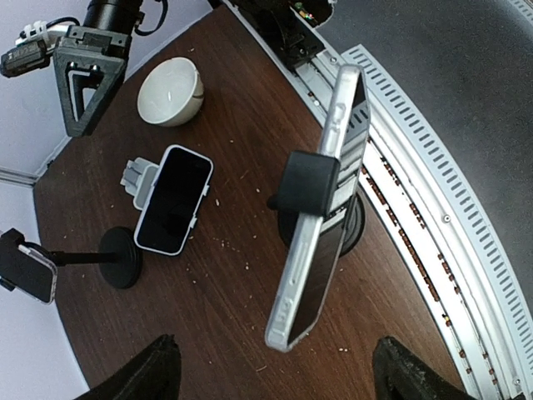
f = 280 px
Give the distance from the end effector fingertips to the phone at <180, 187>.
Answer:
12.6 inches
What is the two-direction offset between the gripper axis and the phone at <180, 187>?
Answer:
5.3 inches left, 1.6 inches down
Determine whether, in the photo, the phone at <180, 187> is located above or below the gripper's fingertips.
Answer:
above
